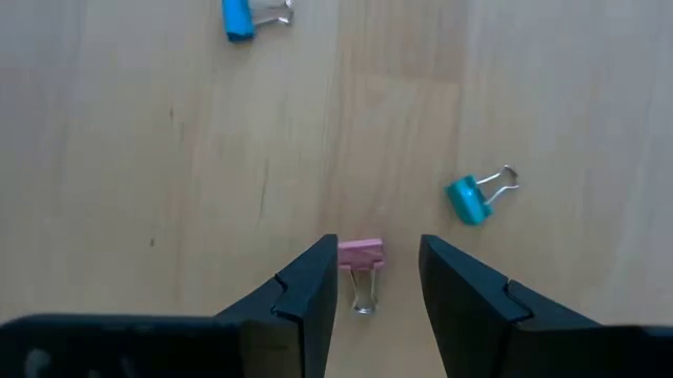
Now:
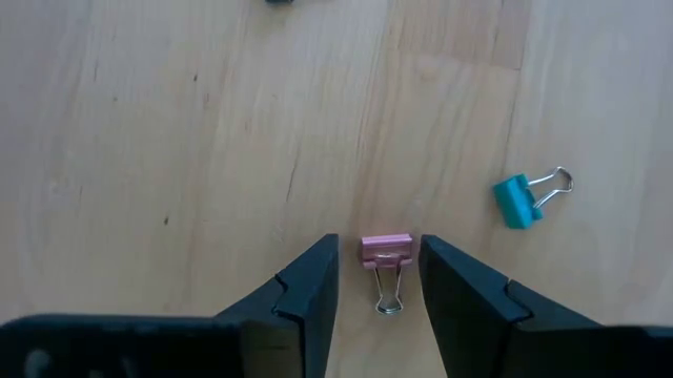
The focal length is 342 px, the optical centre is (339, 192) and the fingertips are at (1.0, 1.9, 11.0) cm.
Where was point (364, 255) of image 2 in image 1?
[340, 258]
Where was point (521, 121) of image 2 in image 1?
[465, 129]
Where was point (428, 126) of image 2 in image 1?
[382, 138]
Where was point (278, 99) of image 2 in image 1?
[246, 124]
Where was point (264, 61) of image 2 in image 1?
[231, 93]
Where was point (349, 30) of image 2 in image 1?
[305, 62]
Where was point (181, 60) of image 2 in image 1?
[159, 98]
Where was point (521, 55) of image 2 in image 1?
[460, 71]
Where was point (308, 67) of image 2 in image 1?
[270, 95]
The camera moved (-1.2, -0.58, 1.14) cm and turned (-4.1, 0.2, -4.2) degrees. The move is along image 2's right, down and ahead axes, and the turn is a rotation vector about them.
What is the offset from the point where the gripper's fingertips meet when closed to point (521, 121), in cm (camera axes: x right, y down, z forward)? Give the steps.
Same point in image 1: (465, 129)
Lens distortion: small
Corrected for the turn = (465, 129) rotated by (4.1, -0.2, 4.2) degrees = (471, 113)
Parallax in x = 471 - 521 = -50 px
Pixels from centre = 471 - 339 = 132 px
Depth = (focal length * move right - pixels from centre * move ahead) / parallax = (342 * (-1.2) - 132 * 1.14) / (-50) = (-410.4 - 150.48) / (-50) = -560.88 / (-50) = 11.2 cm
Right of the camera = (x - centre x) * depth / focal length = (521 - 339) * 11.2 / 342 = 6.0 cm
Down from the camera = (y - centre y) * depth / focal length = (121 - 192) * 11.2 / 342 = -2.3 cm
From the fingertips = (right, down, depth) - fingertips = (6.0, -2.3, 11.2) - (1.0, 1.9, 11.0) = (5.0, -4.2, 0.2) cm
Between the fingers? no
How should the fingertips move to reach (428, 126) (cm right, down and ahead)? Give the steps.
Same point in image 1: (382, 138)
Lens distortion: small
Corrected for the turn = (382, 138) rotated by (4.1, -0.2, 4.2) degrees = (386, 116)
Parallax in x = 386 - 428 = -42 px
Pixels from centre = 386 - 339 = 47 px
Depth = (focal length * move right - pixels from centre * move ahead) / parallax = (342 * (-1.2) - 47 * 1.14) / (-42) = (-410.4 - 53.58) / (-42) = -463.98 / (-42) = 11.0 cm
Right of the camera = (x - centre x) * depth / focal length = (428 - 339) * 11.0 / 342 = 2.9 cm
Down from the camera = (y - centre y) * depth / focal length = (126 - 192) * 11.0 / 342 = -2.1 cm
From the fingertips = (right, down, depth) - fingertips = (2.9, -2.1, 11.0) - (1.0, 1.9, 11.0) = (1.9, -4.0, 0.0) cm
Between the fingers? no
